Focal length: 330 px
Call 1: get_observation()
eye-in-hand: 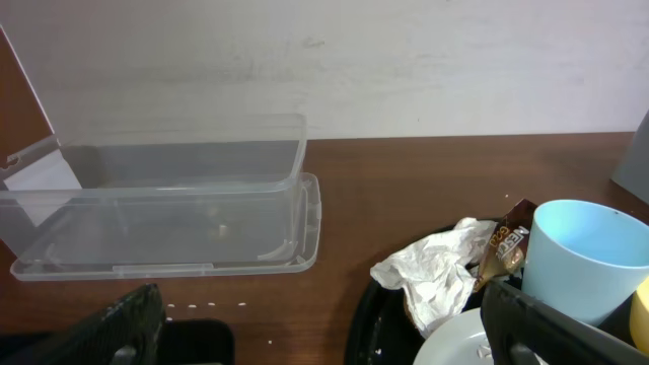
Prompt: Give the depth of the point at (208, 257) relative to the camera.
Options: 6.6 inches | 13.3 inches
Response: 13.3 inches

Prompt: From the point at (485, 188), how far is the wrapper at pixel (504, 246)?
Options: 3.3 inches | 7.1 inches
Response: 7.1 inches

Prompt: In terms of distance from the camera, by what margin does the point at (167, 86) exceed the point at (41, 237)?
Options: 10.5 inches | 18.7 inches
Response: 10.5 inches

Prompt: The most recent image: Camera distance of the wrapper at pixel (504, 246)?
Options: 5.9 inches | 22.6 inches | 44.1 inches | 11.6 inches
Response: 11.6 inches

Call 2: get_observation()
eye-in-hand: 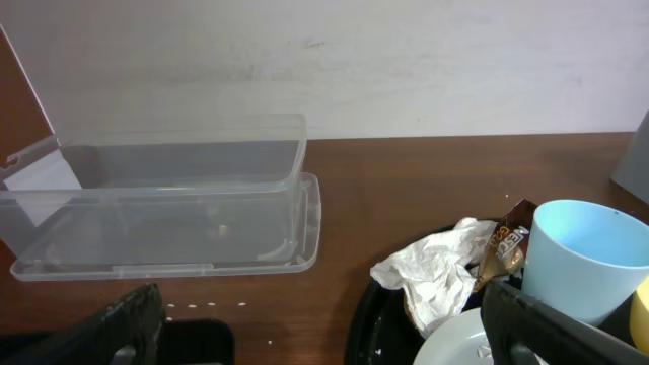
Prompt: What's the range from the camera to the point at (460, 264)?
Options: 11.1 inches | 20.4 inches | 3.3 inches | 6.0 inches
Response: 11.1 inches

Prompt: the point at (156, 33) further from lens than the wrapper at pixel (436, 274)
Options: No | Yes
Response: Yes

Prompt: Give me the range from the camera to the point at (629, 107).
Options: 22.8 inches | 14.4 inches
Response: 22.8 inches

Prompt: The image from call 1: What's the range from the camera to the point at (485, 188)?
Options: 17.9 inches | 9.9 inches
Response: 17.9 inches

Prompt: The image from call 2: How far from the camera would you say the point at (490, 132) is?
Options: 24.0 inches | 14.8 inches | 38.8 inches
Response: 24.0 inches

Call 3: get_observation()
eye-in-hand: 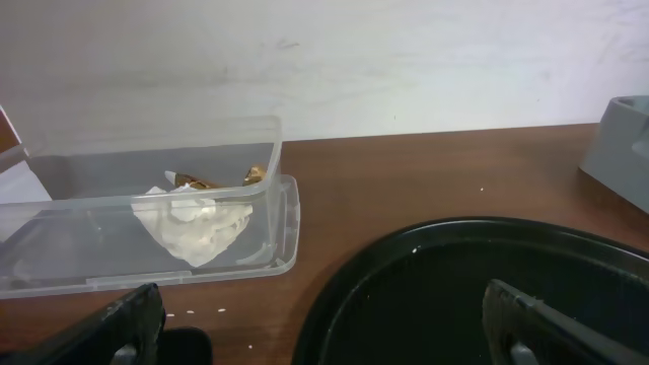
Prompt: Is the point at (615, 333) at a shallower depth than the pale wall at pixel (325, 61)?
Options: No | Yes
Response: Yes

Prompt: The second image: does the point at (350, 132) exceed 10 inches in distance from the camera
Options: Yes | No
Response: Yes

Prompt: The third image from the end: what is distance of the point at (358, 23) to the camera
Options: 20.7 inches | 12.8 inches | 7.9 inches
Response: 20.7 inches

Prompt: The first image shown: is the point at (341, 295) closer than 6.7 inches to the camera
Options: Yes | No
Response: No

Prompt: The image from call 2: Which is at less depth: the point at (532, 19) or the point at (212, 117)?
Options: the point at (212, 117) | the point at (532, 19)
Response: the point at (532, 19)

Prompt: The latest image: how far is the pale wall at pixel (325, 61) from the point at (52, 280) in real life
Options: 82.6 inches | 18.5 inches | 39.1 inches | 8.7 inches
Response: 18.5 inches

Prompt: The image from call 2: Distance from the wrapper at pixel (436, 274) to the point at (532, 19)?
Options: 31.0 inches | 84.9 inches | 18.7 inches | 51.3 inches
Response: 18.7 inches

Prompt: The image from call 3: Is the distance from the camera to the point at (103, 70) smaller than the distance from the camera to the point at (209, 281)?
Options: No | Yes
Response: No

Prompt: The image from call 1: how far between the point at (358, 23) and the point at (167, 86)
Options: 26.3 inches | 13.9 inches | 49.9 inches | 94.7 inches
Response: 13.9 inches

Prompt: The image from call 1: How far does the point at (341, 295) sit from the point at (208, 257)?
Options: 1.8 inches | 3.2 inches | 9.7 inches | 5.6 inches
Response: 5.6 inches

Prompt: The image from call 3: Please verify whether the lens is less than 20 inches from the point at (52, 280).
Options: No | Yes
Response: Yes

